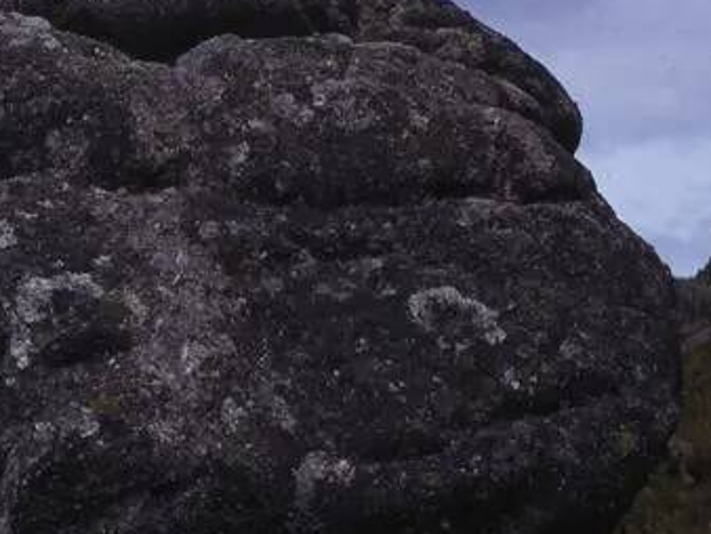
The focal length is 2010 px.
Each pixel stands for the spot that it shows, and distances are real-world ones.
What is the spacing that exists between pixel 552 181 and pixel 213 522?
2452 millimetres

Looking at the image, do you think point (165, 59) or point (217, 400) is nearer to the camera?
point (217, 400)

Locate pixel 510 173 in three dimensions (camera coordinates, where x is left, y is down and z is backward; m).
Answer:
(-0.68, -0.41, -8.93)

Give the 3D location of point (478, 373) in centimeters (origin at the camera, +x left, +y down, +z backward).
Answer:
(-49, 43, -815)

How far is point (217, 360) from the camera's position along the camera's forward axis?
7.76m

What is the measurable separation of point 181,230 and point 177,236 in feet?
0.13

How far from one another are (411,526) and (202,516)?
2.82 feet

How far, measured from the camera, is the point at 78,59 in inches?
336

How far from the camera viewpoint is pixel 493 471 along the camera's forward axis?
7.97 meters

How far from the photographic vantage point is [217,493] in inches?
295

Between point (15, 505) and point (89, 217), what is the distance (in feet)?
4.21

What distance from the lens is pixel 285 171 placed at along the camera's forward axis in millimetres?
8435

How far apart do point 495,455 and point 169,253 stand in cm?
151

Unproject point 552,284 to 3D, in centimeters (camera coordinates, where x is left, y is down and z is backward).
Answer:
(-82, 7, -857)

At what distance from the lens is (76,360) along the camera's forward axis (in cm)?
760

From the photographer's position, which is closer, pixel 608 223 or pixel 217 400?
pixel 217 400

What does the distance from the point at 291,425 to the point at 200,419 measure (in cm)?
37

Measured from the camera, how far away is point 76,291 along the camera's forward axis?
7720 millimetres

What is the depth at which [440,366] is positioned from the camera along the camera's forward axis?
26.6 feet

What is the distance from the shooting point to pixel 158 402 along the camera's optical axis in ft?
24.7
